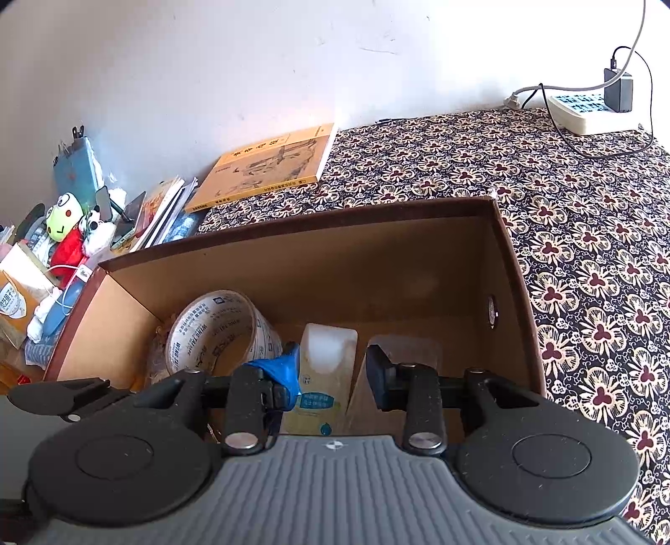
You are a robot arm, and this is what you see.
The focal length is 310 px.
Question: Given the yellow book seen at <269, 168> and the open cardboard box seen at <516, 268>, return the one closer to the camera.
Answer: open cardboard box

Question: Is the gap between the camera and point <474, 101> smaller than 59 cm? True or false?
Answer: true

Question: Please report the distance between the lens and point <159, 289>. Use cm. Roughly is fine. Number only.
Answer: 25

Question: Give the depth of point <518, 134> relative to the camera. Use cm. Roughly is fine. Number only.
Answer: 36

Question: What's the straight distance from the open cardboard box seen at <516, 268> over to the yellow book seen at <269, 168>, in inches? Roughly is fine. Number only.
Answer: 17

